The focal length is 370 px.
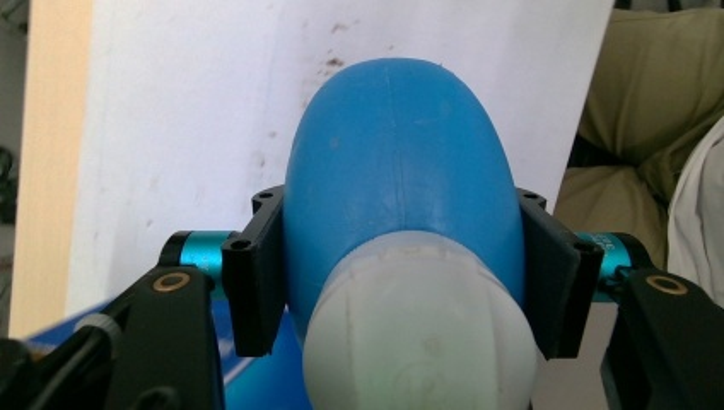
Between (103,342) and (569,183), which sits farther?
(569,183)

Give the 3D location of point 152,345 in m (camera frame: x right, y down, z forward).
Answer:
(-0.032, 0.022, 0.056)

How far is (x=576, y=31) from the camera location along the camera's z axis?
32.9 centimetres

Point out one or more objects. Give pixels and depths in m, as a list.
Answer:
- blue bottle (402,180): 0.083 m

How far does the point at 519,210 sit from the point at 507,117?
28.1cm

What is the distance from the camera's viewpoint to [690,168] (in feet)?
1.348

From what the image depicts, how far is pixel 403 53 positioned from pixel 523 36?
109mm

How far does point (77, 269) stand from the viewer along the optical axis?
42.4 cm

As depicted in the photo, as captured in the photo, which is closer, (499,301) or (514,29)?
(499,301)

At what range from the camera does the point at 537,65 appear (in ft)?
1.106

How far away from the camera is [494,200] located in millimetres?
88

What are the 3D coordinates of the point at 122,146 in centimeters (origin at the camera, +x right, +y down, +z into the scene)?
(-26.0, -6.4, 39.8)

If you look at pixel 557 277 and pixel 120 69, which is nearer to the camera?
pixel 557 277

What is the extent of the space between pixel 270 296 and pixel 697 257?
0.516 meters

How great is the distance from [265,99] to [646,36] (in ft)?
1.462

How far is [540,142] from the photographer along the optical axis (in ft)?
1.135

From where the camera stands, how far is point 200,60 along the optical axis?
376 mm

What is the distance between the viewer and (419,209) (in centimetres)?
8.0
